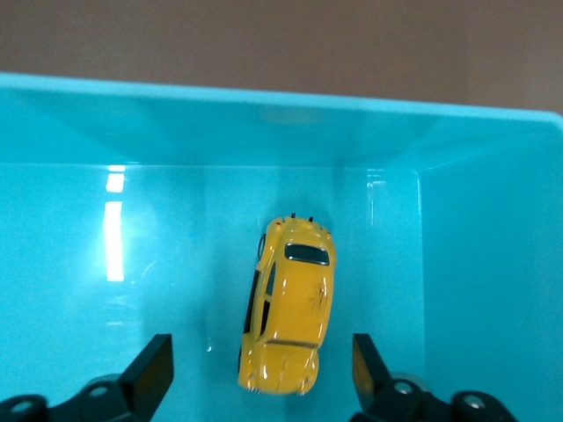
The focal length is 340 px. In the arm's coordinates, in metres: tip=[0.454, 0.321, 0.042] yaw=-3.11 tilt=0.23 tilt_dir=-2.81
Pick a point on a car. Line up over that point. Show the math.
Car: pixel (290, 307)
Spot straight below the gripper: (256, 326)
Offset right in the picture ≈ 0.017 m
Offset up in the picture ≈ 0.012 m
Picture right, in the arm's axes = (cos(yaw), sin(yaw)) = (cos(-3.11), sin(-3.11)) = (-1.000, -0.032)
Picture up, in the arm's axes = (-sin(yaw), cos(yaw)) = (0.032, -1.000)
Move = offset right × picture right + offset up × picture up = 0.017 × (-1.000, -0.032) + 0.012 × (0.032, -1.000) = (-0.017, -0.013) m
Goal = tip + move = (0.454, 0.321) + (-0.017, -0.013) = (0.437, 0.308) m
Distance to move = √((-0.017)² + (-0.013)²) = 0.021 m
Lined up to begin with (within 0.02 m)? 0.021 ≥ 0.02, so no
